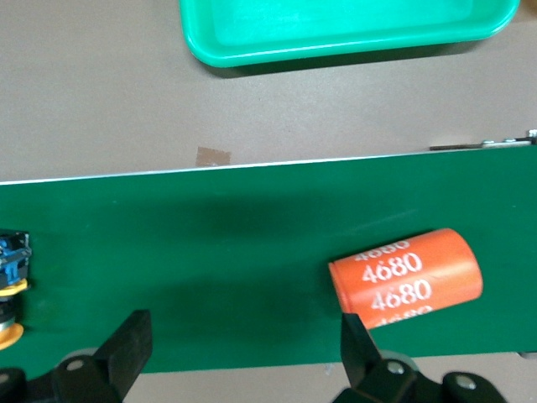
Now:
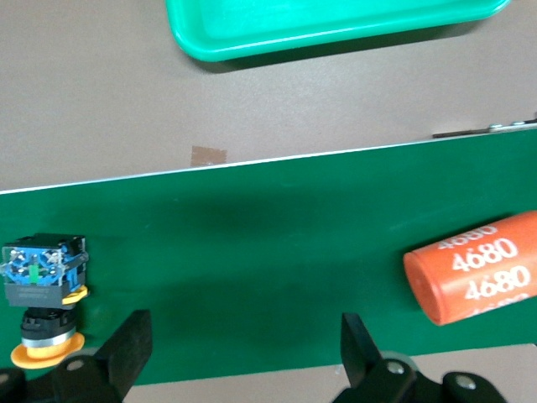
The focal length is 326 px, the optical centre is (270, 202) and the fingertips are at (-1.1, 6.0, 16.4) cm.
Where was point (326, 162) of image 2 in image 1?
[323, 169]
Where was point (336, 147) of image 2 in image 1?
[336, 154]
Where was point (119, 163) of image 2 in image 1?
[127, 159]
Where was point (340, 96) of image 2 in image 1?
[342, 106]
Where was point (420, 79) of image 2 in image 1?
[420, 93]
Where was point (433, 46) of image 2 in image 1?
[433, 63]
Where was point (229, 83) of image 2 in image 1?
[236, 88]
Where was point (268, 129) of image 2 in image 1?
[272, 134]
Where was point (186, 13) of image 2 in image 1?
[199, 19]
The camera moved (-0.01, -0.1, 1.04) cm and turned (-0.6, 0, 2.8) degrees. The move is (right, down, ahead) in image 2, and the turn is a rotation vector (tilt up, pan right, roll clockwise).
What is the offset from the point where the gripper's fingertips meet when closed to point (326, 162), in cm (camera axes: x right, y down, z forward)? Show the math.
Same point in image 1: (323, 169)
Lens distortion: small
Without the rotation = (323, 169) rotated by (0.6, 0, -2.8) degrees = (321, 163)
Parallax in x = 321 - 326 = -5 px, too small to triangulate
Depth by eye ≈ 20.3 cm
Right of the camera = (x - centre x) × depth / focal length = (326 - 270) × 20.3 / 326 = 3.5 cm
Down from the camera = (y - centre y) × depth / focal length = (162 - 202) × 20.3 / 326 = -2.5 cm
Offset = (right, down, depth) - fingertips = (3.5, -2.5, 20.3) - (-1.1, 6.0, 16.4) = (4.6, -8.5, 3.9) cm
Is that point where the fingertips would close? no
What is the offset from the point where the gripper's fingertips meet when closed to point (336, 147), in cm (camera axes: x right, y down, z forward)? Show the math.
Same point in image 1: (336, 154)
Lens distortion: small
Without the rotation = (336, 154) rotated by (0.6, 0, -2.8) degrees = (334, 147)
Parallax in x = 334 - 336 = -2 px, too small to triangulate
Depth by eye ≈ 27.2 cm
Right of the camera = (x - centre x) × depth / focal length = (336 - 270) × 27.2 / 326 = 5.5 cm
Down from the camera = (y - centre y) × depth / focal length = (147 - 202) × 27.2 / 326 = -4.6 cm
Offset = (right, down, depth) - fingertips = (5.5, -4.6, 27.2) - (-1.1, 6.0, 16.4) = (6.6, -10.6, 10.8) cm
Is that point where the fingertips would close? no
